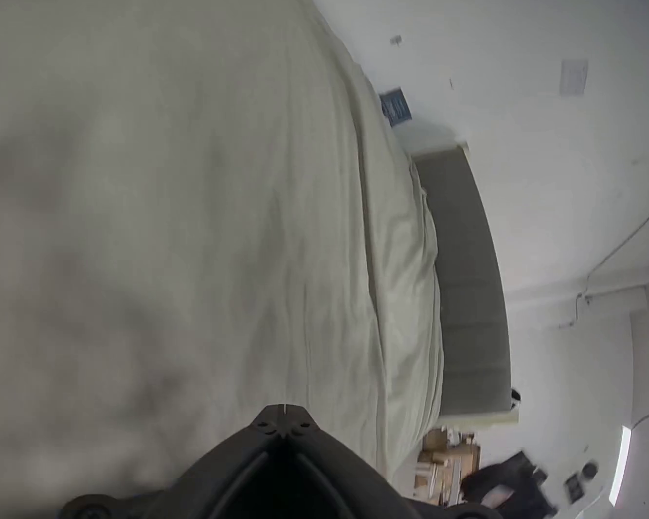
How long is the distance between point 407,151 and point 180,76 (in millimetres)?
1358

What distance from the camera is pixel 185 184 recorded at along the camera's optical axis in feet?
0.392

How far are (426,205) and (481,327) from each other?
508 mm

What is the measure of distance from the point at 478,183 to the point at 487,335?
3.487 ft

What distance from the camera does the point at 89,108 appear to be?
75 millimetres

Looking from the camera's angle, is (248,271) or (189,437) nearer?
(189,437)

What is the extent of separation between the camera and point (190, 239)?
0.118 meters

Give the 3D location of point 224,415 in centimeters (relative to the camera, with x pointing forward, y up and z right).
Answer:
(11.5, -7.7, -4.8)

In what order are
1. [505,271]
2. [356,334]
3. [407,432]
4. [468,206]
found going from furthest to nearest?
[505,271] > [468,206] > [407,432] > [356,334]

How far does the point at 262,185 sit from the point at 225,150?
3.6 centimetres

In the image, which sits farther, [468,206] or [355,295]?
[468,206]

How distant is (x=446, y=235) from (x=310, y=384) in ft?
3.368

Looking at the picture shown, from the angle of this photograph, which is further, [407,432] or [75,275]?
[407,432]

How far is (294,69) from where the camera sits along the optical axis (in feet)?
0.876

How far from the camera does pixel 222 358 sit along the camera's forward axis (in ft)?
0.401

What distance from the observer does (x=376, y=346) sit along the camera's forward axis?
1.112 feet

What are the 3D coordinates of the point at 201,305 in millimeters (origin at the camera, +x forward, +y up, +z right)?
(117, -21, -57)

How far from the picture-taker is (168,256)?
0.106 metres

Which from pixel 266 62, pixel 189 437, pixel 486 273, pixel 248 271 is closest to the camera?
pixel 189 437

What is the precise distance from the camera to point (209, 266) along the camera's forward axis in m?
0.127

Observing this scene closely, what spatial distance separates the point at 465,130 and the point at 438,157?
0.712 feet

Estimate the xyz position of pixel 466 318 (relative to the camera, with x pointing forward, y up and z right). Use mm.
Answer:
(930, -202, 530)

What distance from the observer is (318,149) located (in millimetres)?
277
